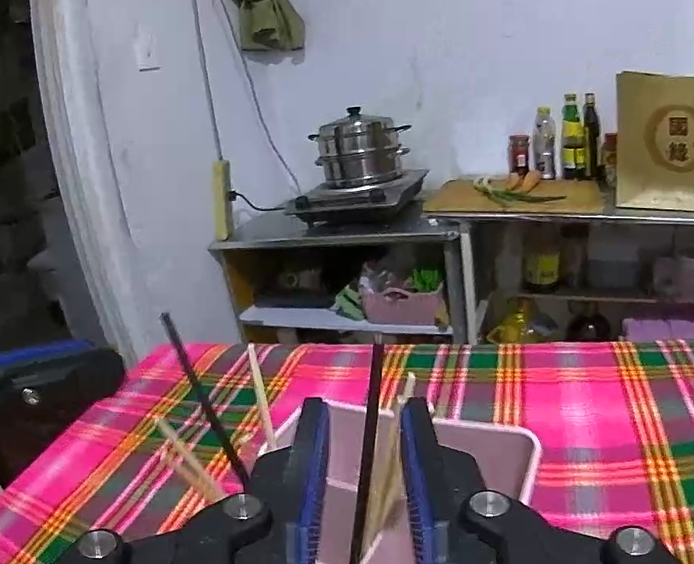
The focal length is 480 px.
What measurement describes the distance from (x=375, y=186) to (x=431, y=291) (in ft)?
1.029

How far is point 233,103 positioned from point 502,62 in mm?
855

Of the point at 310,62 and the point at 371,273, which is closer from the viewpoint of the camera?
the point at 371,273

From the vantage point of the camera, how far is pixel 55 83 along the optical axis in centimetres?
101.5

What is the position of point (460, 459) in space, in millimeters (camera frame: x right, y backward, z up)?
(24, -95, -38)

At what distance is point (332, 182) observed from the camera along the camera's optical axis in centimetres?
136.4

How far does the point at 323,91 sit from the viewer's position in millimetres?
1596

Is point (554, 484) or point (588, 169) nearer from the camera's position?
point (554, 484)

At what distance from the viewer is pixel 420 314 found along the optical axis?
1.250m

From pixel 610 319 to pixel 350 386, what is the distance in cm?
116.8

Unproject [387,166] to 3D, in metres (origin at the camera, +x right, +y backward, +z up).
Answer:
(0.113, -1.322, 0.325)

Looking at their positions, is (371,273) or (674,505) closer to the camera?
(674,505)

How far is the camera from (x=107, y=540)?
6.7cm

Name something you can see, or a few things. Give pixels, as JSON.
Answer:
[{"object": "black chopstick", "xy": [368, 456]}, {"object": "holder", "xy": [489, 456]}]

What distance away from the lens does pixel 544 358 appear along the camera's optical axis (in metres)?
0.531

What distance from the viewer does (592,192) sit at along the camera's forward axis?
1109 mm

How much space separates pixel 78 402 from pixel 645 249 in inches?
58.29

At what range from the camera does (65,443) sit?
507mm
